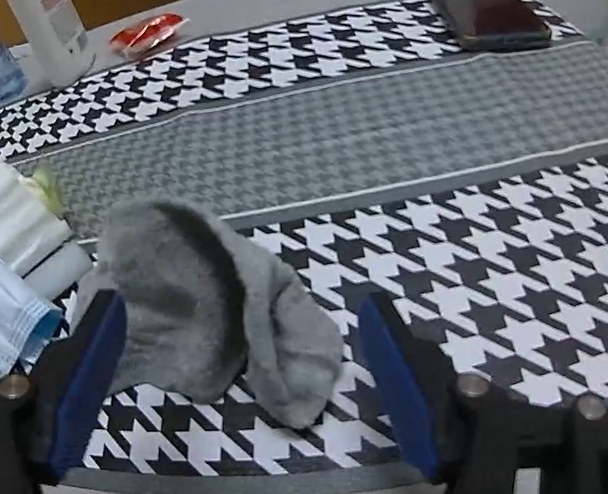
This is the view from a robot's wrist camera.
> Work out how far the spot at pixel 230,340 is from the camera's viewpoint.
(a) 15.9 cm
(b) 8.5 cm
(c) 4.5 cm
(d) 29.6 cm
(a) 15.9 cm
> What's the depth to the spot at pixel 25,140?
(a) 18.0 cm
(b) 58.2 cm
(c) 32.4 cm
(d) 104.7 cm
(c) 32.4 cm
> How far are the spot at pixel 442,296 and the spot at pixel 202,428 from each other?
(a) 10.4 cm
(b) 6.0 cm
(a) 10.4 cm
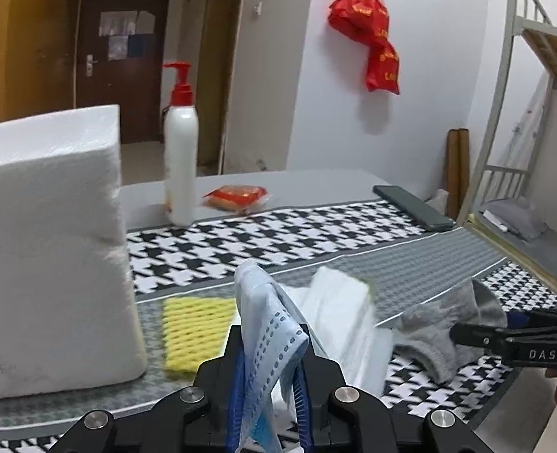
> Work out how far the spot at pixel 264,245 is from the camera's viewpoint.
(a) 110.5 cm
(b) 36.9 cm
(c) 63.8 cm
(b) 36.9 cm
> What's the depth to the spot at pixel 250,226?
(a) 94.3 cm
(b) 61.7 cm
(c) 144.2 cm
(d) 40.4 cm
(d) 40.4 cm
> How far are the spot at pixel 264,245 and the spot at pixel 141,322 from each other?
(a) 56.1 cm
(b) 17.3 cm
(c) 31.2 cm
(d) 100.9 cm
(b) 17.3 cm
